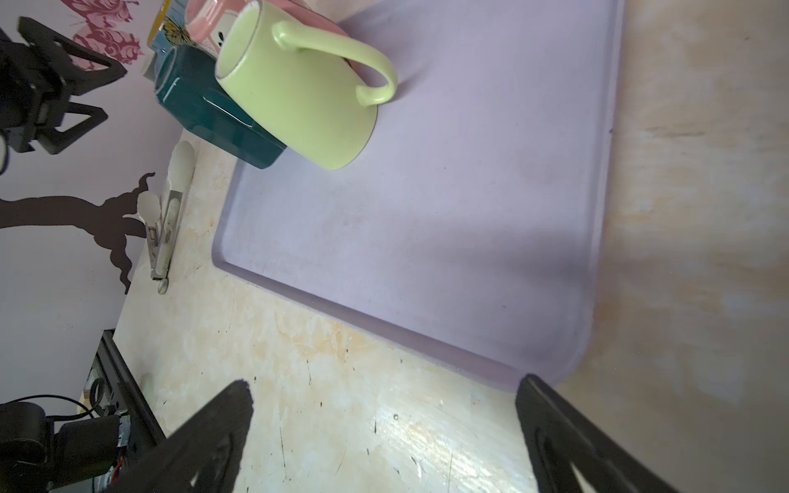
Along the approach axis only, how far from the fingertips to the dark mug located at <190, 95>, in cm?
21.4 centimeters
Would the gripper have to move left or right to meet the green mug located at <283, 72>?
Left
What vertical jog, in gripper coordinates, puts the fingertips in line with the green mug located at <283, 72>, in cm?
9.7 centimeters up
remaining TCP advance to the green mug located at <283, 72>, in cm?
14.6 centimeters
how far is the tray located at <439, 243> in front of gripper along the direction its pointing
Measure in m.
0.095 meters
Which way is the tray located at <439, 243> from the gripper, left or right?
Right
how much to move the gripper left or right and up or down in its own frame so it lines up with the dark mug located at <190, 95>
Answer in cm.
17.9 centimeters left, 8.4 centimeters up
